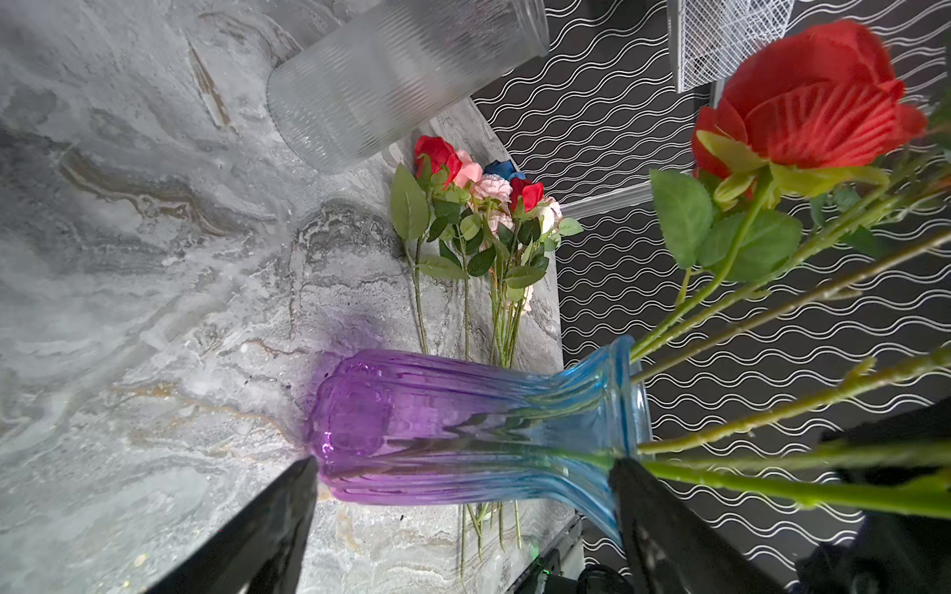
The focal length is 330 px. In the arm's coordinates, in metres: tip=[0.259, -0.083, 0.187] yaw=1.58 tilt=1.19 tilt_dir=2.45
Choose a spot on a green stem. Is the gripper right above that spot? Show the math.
Green stem: pixel (853, 498)
Where the gripper would land: (184, 437)
Error right in the picture ≈ 0.075 m
Error up in the picture ≈ -0.011 m
Picture right, in the arm's axes = (cos(yaw), sin(yaw)) = (cos(1.58), sin(1.58)) = (-0.009, 1.000)
Picture up, in the arm's axes = (-sin(yaw), cos(yaw)) = (-1.000, -0.009)
Move = error right × picture right + error up × picture up = 0.075 × (-0.009, 1.000) + (-0.011) × (-1.000, -0.009) = (0.010, 0.075) m
New position = tip + move = (0.259, -0.083) + (0.010, 0.075) = (0.269, -0.008) m
Distance to move = √(0.010² + 0.075²) = 0.076 m
Lined up (within 0.02 m)? 0.076 ≥ 0.02, so no
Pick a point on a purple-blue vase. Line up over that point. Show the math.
Purple-blue vase: pixel (427, 429)
Where the gripper would land: (184, 437)
Error right in the picture ≈ 0.090 m
Error up in the picture ≈ 0.001 m
Picture right, in the arm's axes = (cos(yaw), sin(yaw)) = (cos(1.58), sin(1.58)) = (-0.009, 1.000)
Picture up, in the arm's axes = (-sin(yaw), cos(yaw)) = (-1.000, -0.009)
Move = error right × picture right + error up × picture up = 0.090 × (-0.009, 1.000) + 0.001 × (-1.000, -0.009) = (-0.002, 0.090) m
New position = tip + move = (0.259, -0.083) + (-0.002, 0.090) = (0.257, 0.007) m
Distance to move = √((-0.002)² + 0.090²) = 0.090 m
Already lined up (within 0.02 m)? 0.090 ≥ 0.02, so no
